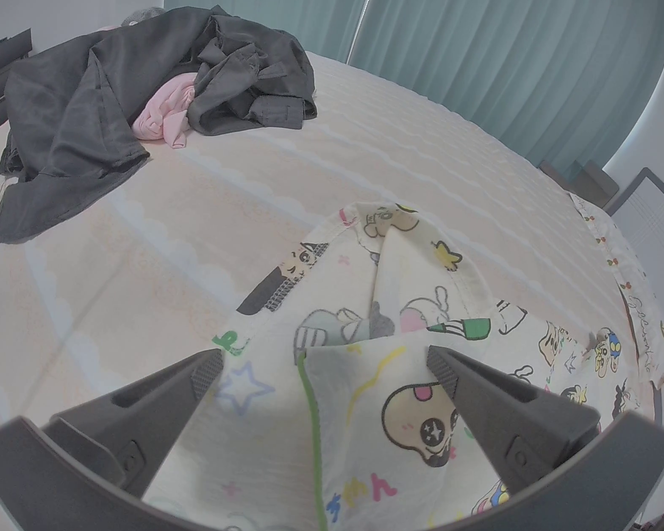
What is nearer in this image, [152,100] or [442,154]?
[152,100]

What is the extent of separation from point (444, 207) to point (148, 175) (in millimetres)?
287

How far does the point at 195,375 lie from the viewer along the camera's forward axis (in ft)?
0.23

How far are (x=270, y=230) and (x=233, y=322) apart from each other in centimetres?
6.4

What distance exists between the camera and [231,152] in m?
0.18

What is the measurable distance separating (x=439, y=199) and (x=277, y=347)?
0.22 meters

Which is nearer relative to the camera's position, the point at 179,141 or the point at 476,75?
the point at 179,141

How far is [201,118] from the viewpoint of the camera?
0.569 feet

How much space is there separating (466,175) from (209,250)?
364mm

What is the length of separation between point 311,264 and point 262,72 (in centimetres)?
24.5

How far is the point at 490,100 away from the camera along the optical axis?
80.4 centimetres

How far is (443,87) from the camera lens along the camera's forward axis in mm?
851

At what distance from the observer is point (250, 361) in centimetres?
9.6

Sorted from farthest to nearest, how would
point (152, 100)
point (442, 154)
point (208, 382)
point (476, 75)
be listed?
point (476, 75) → point (442, 154) → point (152, 100) → point (208, 382)

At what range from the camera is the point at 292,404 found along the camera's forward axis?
9.0cm

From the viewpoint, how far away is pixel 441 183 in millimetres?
252

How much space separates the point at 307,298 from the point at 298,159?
0.14 metres

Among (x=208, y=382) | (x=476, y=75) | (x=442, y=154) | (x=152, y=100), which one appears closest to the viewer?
(x=208, y=382)

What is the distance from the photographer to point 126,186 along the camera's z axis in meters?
0.12

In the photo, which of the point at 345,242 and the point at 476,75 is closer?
the point at 345,242

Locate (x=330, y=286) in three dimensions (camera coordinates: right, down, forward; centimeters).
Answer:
(-0.1, 1.3, 13.1)

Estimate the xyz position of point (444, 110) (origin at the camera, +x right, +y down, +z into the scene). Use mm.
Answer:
(432, -568, 651)

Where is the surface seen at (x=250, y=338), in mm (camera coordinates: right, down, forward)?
(-40, 37, 103)
